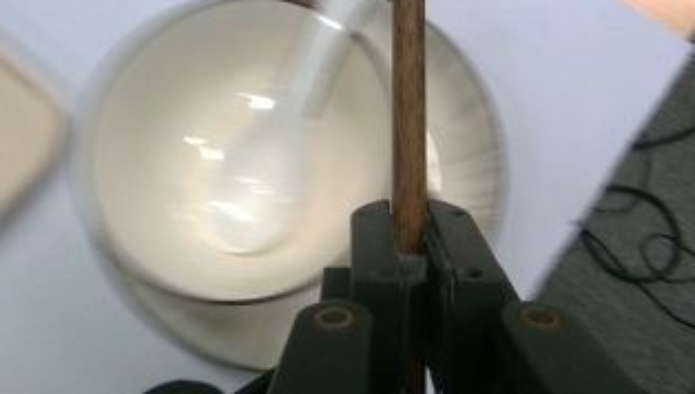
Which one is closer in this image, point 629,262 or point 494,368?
point 494,368

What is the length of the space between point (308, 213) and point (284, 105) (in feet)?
0.15

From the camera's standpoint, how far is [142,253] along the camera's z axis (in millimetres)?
170

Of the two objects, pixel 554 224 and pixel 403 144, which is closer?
pixel 403 144

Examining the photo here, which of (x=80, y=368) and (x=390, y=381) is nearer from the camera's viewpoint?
(x=390, y=381)

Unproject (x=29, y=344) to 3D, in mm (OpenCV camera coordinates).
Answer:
(-149, 69, 228)

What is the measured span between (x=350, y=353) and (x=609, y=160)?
8.97 inches

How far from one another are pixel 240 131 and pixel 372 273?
0.430 feet

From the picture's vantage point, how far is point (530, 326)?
6.7 centimetres

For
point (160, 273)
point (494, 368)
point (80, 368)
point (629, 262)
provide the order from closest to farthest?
point (494, 368) < point (160, 273) < point (80, 368) < point (629, 262)

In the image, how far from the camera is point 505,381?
0.07m

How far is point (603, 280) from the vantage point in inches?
34.08

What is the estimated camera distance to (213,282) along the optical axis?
176 mm

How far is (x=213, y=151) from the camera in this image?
0.648 feet

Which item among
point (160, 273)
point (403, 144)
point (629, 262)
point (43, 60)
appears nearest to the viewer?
point (403, 144)

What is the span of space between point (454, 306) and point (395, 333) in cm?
1.1

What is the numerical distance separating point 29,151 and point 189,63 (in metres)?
0.12

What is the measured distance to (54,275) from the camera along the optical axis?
23.6cm

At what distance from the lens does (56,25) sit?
0.27 metres

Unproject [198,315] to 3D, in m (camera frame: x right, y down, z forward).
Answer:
(-0.063, 0.050, 0.205)

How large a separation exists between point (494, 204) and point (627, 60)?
12.5 cm

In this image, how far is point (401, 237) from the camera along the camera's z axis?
4.05 inches

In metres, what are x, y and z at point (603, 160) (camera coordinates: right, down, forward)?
(0.132, -0.019, 0.243)
